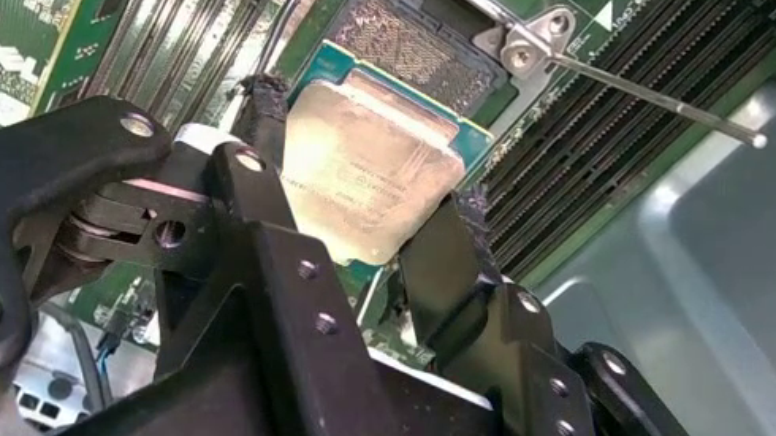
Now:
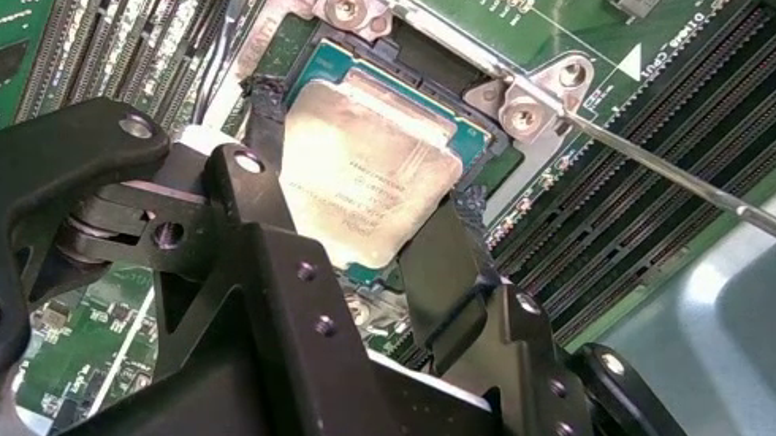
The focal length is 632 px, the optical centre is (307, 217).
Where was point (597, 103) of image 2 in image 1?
[578, 48]
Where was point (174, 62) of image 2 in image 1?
[243, 6]
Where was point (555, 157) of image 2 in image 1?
[543, 93]
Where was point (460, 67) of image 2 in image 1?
[471, 15]
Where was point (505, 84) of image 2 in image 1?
[507, 30]
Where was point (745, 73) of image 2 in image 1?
[691, 25]
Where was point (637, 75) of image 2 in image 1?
[609, 26]
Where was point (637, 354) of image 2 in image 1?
[605, 260]
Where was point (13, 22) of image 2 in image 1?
out of view
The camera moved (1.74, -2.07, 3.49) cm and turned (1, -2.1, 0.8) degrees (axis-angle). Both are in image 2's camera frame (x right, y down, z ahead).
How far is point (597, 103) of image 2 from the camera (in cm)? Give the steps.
Match in image 1: (578, 48)
Lens distortion: small
Without the rotation = (578, 48) rotated by (-1, 2.1, -0.8) degrees = (602, 53)
Disparity in y = 53 − 103 = -50 px
Pixels from centre = 53 − 217 = -164 px
Depth = (focal length × move down − pixels from centre × move ahead) ÷ disparity = (632 × (-2.07) − (-164) × 3.49) ÷ (-50) = (-1308.24 − (-572.36)) ÷ (-50) = -735.88 ÷ (-50) = 14.7 cm
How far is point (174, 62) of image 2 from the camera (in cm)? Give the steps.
Match in image 1: (243, 6)
Lens distortion: small
Without the rotation = (243, 6) rotated by (-1, 2.1, -0.8) degrees = (264, 20)
Disparity in x = 264 − 174 = 90 px
Pixels from centre = 264 − 307 = -43 px
Depth = (focal length × move right − pixels from centre × move ahead) ÷ disparity = (632 × 1.74 − (-43) × 3.49) ÷ 90 = (1099.68 − (-150.07)) ÷ 90 = 1249.75 ÷ 90 = 13.9 cm
